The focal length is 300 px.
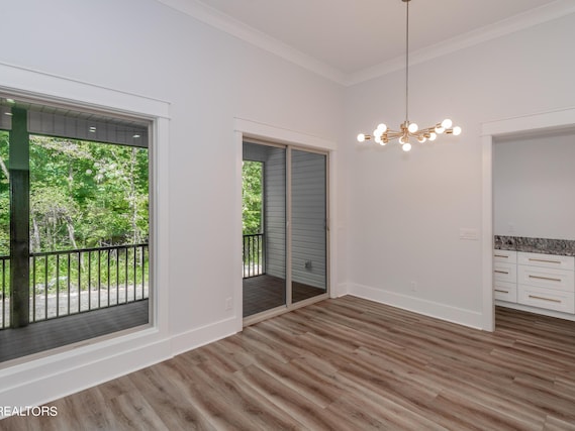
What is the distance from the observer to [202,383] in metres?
2.57

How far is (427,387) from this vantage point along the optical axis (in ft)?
8.13

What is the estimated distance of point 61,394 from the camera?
238 cm

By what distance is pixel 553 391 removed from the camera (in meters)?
2.40

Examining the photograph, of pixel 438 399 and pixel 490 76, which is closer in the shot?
pixel 438 399

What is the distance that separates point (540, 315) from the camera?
404 centimetres

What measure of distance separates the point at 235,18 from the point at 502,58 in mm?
3027

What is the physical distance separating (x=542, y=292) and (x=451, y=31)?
3519mm

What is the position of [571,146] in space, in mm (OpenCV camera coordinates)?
(3846, -931, 4092)

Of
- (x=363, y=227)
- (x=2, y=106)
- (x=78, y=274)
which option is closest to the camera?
(x=2, y=106)

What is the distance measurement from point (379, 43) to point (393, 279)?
10.4 ft

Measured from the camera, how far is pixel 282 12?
3.22 m

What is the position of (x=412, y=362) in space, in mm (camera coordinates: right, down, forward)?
(1179, 1386, 2853)

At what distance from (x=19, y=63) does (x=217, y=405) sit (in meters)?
2.90

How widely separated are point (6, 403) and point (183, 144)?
7.94 feet

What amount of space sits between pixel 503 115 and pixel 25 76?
452 centimetres

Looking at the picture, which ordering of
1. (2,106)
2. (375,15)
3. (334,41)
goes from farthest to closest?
(334,41) > (375,15) > (2,106)

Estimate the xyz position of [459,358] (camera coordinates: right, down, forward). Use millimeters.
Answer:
(1656, 1382, 2921)

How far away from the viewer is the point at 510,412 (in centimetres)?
216

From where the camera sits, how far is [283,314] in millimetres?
4118

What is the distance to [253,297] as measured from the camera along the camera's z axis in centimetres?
395

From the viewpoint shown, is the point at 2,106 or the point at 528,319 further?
the point at 528,319

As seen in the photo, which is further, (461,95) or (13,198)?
(461,95)
